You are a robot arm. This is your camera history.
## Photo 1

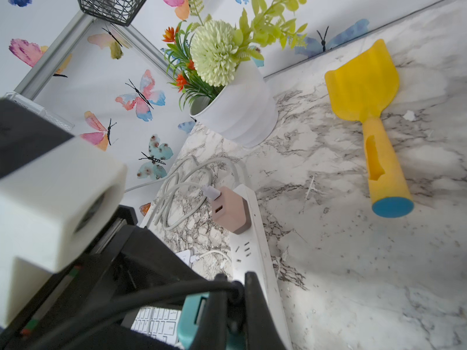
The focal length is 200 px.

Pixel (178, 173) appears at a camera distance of 571 millimeters.
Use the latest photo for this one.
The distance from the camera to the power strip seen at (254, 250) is 223 millimeters.
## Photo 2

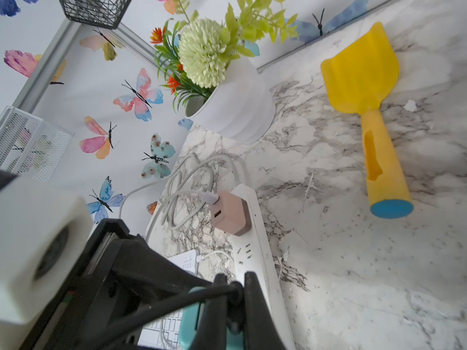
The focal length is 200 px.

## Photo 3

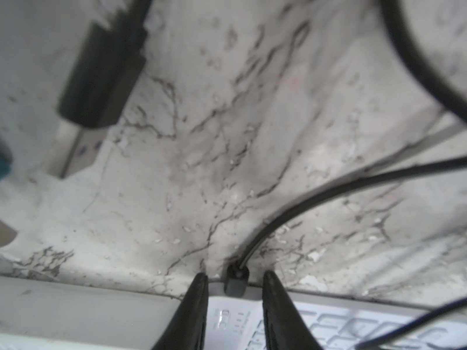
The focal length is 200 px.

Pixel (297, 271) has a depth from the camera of 92 millimeters.
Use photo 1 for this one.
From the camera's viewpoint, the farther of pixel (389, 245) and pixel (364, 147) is pixel (364, 147).
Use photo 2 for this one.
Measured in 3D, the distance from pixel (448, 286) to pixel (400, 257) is 27 millimeters.
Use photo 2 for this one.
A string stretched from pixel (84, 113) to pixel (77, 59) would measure 138 millimeters.
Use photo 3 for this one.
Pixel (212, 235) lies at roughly 82 millimeters from the camera.
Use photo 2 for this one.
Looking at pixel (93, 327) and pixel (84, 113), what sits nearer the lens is pixel (93, 327).
